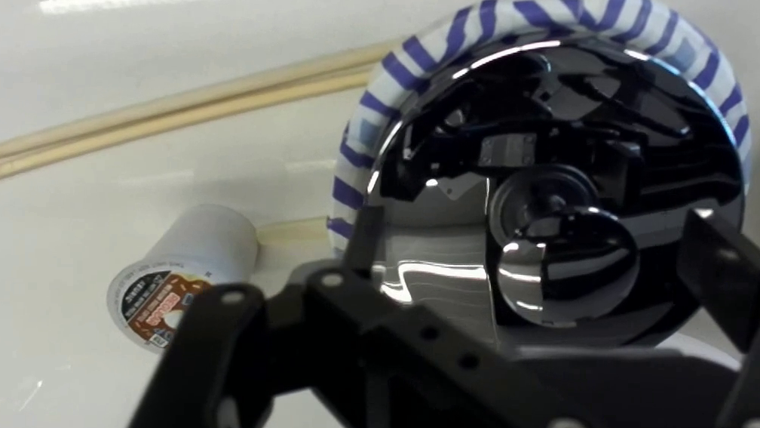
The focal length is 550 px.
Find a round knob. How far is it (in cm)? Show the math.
Pixel: (568, 266)
Edges: (500, 291), (635, 244)
Size in the image = √((635 − 500)² + (291 − 244)²) = 143 px
Physical size ≈ 4.4 cm
Distance = focal length × physical size ÷ size in the image = 550 × 4.4 ÷ 143 = 16.9 cm
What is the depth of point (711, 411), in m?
0.083
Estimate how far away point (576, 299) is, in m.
0.174
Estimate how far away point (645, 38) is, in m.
0.169
